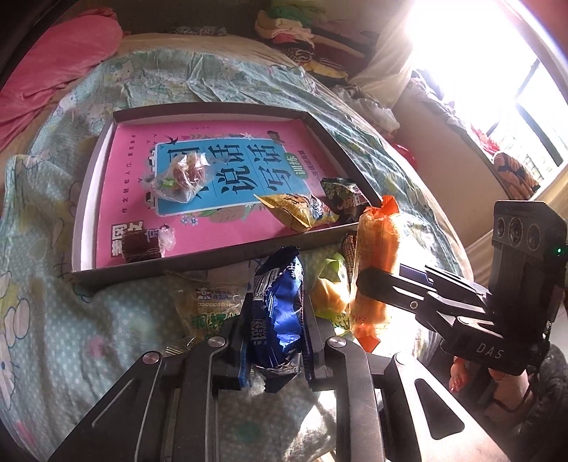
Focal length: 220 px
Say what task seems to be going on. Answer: sorting wrapped snacks into a box
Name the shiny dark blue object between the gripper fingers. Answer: a wrapped snack
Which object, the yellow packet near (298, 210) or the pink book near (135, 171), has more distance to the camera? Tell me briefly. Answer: The more distant is the pink book.
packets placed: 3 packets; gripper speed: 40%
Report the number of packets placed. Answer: 3 packets
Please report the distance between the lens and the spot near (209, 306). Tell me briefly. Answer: The spot near (209, 306) sits about 13.0 centimetres away.
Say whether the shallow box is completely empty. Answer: no
